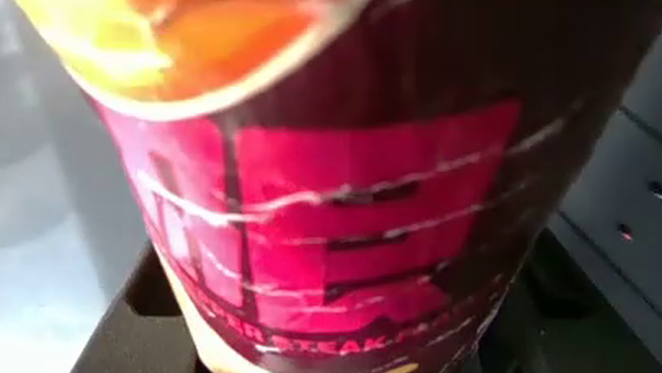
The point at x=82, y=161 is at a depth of 23.0 centimeters.
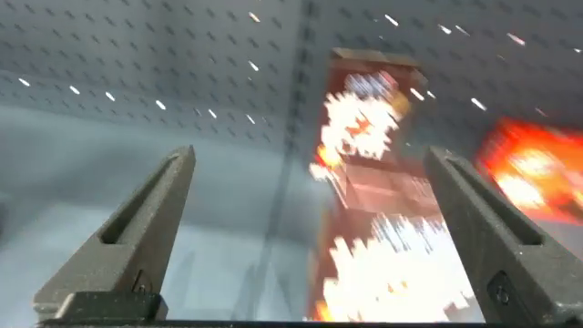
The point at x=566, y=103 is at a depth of 33.3 centimeters.
